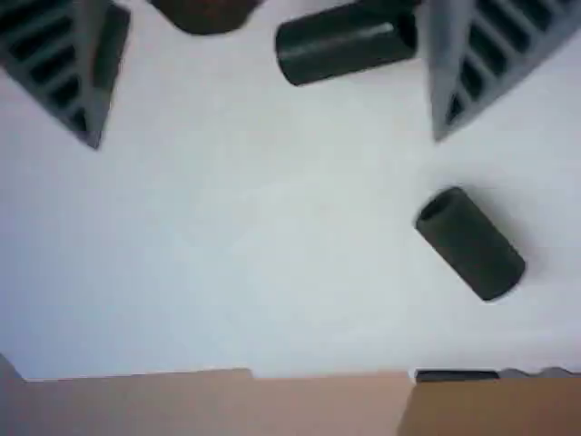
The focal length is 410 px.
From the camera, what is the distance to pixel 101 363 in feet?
0.656

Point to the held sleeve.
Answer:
[345, 41]

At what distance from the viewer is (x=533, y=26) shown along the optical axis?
0.062m

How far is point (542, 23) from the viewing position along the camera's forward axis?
0.062m
